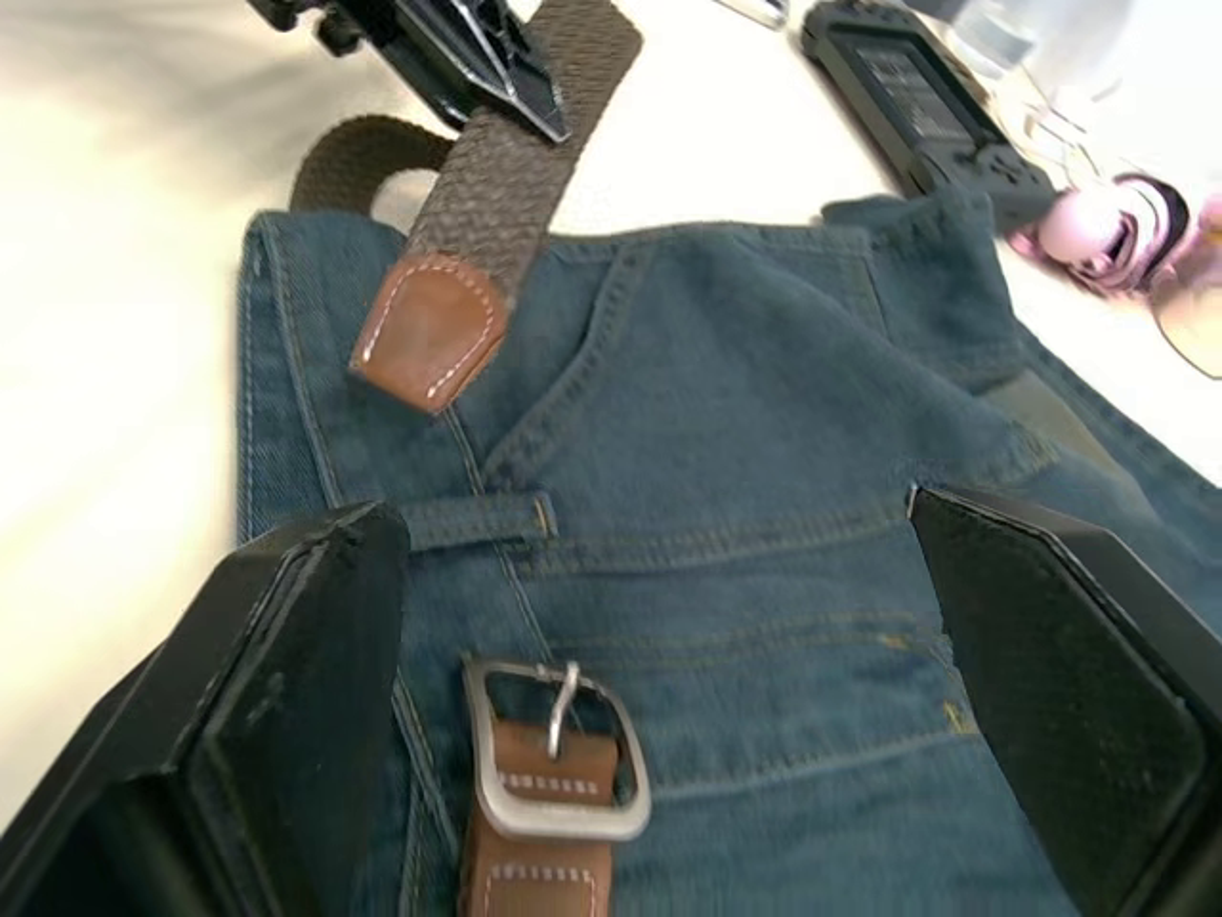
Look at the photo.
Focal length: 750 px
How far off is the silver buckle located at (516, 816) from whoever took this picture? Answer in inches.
6.2 in.
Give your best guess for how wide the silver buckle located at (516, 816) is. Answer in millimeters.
40 mm.
